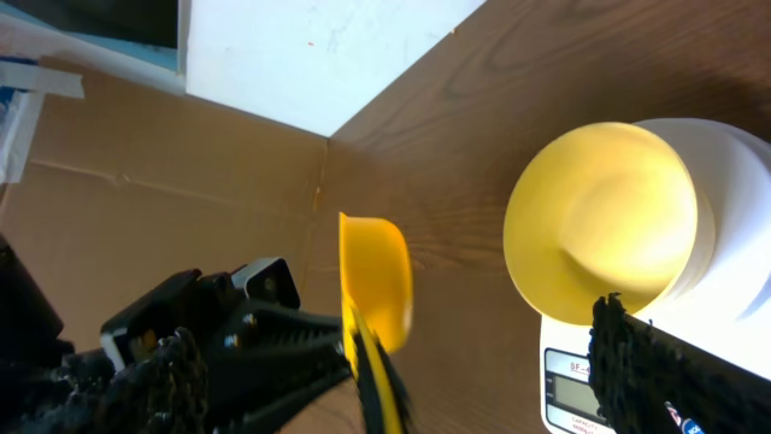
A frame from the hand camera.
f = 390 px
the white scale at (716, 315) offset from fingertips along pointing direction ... 9.0 cm
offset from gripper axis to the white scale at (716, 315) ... Right by 17.2 cm and down by 5.9 cm
